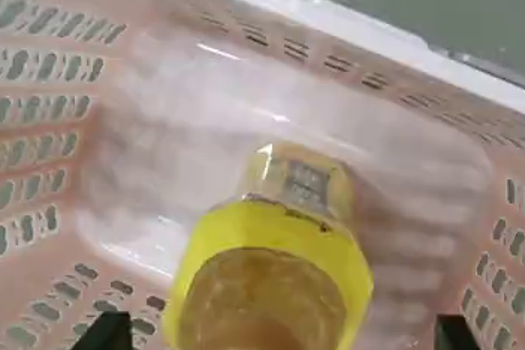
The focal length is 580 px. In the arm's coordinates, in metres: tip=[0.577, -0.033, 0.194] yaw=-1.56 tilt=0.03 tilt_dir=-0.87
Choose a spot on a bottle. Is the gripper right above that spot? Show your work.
Bottle: at (272, 287)
Where the gripper would land: (285, 328)
Gap right in the image ≈ -0.003 m
Gap up in the image ≈ 0.009 m
Image right, in the arm's axes = (cos(yaw), sin(yaw)) = (cos(-1.56), sin(-1.56)) = (0.011, -1.000)
Image up, in the arm's axes = (-sin(yaw), cos(yaw)) = (1.000, 0.011)
Move = gap right × image right + gap up × image up = -0.003 × (0.011, -1.000) + 0.009 × (1.000, 0.011) = (0.009, 0.003) m
Goal = tip + move = (0.577, -0.033) + (0.009, 0.003) = (0.586, -0.030) m
Distance to move = √(0.009² + 0.003²) = 0.009 m
Lined up (within 0.02 m)? 0.009 < 0.02, so yes
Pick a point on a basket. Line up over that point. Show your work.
Basket: at (63, 80)
Where the gripper would land: (285, 328)
Gap right in the image ≈ -0.115 m
Gap up in the image ≈ 0.067 m
Image right, in the arm's axes = (cos(yaw), sin(yaw)) = (cos(-1.56), sin(-1.56)) = (0.011, -1.000)
Image up, in the arm's axes = (-sin(yaw), cos(yaw)) = (1.000, 0.011)
Move = gap right × image right + gap up × image up = -0.115 × (0.011, -1.000) + 0.067 × (1.000, 0.011) = (0.066, 0.116) m
Goal = tip + move = (0.577, -0.033) + (0.066, 0.116) = (0.643, 0.083) m
Distance to move = √(0.066² + 0.116²) = 0.133 m
Lined up before moving (within 0.02 m)? 0.133 ≥ 0.02, so no
